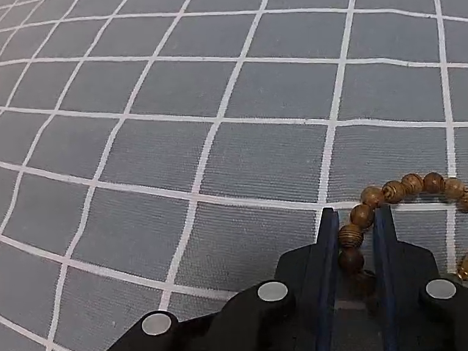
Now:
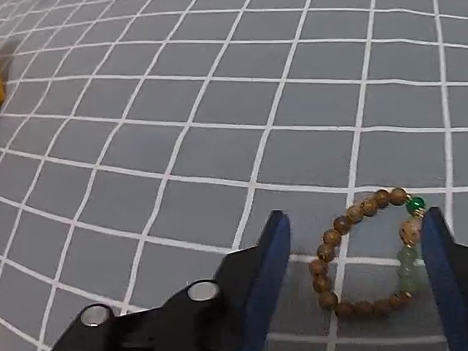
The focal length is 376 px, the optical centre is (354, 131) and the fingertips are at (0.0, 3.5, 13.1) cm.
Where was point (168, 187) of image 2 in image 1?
[96, 197]
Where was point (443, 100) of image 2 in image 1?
[444, 86]
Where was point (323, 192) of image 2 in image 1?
[286, 208]
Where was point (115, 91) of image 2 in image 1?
[52, 76]
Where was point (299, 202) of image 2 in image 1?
[254, 218]
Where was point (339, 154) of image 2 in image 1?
[308, 156]
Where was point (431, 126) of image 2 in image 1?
[428, 120]
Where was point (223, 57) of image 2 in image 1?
[173, 32]
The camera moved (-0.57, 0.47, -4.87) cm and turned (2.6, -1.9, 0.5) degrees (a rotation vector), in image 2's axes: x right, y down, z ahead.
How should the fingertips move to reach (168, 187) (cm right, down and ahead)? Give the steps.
Same point in image 1: (96, 197)
Lens distortion: too large to triangulate
Depth ≈ 18.1 cm
Right of the camera ≈ -9.9 cm
Down from the camera ≈ 3.0 cm
From the fingertips = (right, down, depth) − fingertips = (-9.9, 3.0, 18.1) − (0.0, 3.5, 13.1) = (-9.9, -0.5, 5.0) cm
Would closing now pinch that exact spot? no
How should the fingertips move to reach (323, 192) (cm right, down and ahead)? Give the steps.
Same point in image 1: (286, 208)
Lens distortion: small
Corrected for the turn = (286, 208) rotated by (-2.6, 1.9, -0.5) degrees = (299, 226)
Parallax in y = 226 − 192 = 34 px
Pixels from centre = 226 − 131 = 95 px
Depth = (focal length × move down − pixels from centre × move ahead) ÷ parallax = (376 × 0.47 − 95 × (-4.87)) ÷ 34 = (176.72 − (-462.65)) ÷ 34 = 639.37 ÷ 34 = 18.8 cm
Right of the camera = (x − centre x) × depth ÷ focal length = (323 − 354) × 18.8 ÷ 376 = -1.6 cm
Down from the camera = (y − centre y) × depth ÷ focal length = (192 − 131) × 18.8 ÷ 376 = 3.0 cm
From the fingertips = (right, down, depth) − fingertips = (-1.6, 3.0, 18.8) − (0.0, 3.5, 13.1) = (-1.6, -0.5, 5.7) cm
Would closing now pinch that exact spot? no
